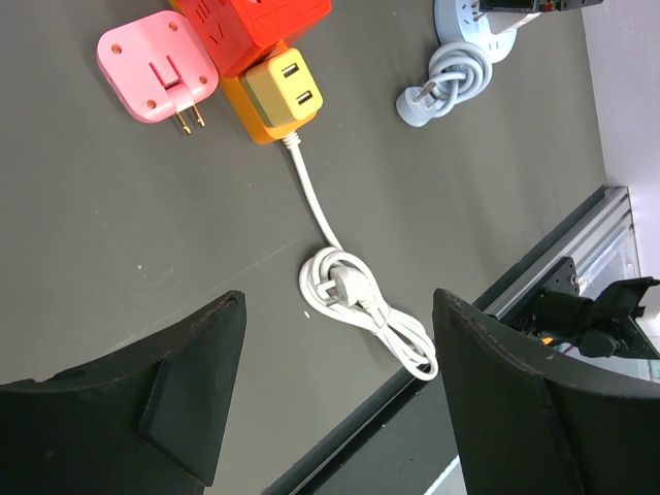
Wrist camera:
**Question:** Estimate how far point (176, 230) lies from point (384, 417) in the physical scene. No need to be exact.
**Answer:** approximately 29 cm

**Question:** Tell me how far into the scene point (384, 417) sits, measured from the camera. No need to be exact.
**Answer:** approximately 43 cm

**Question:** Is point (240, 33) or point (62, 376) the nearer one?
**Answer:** point (62, 376)

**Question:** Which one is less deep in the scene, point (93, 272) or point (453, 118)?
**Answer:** point (93, 272)

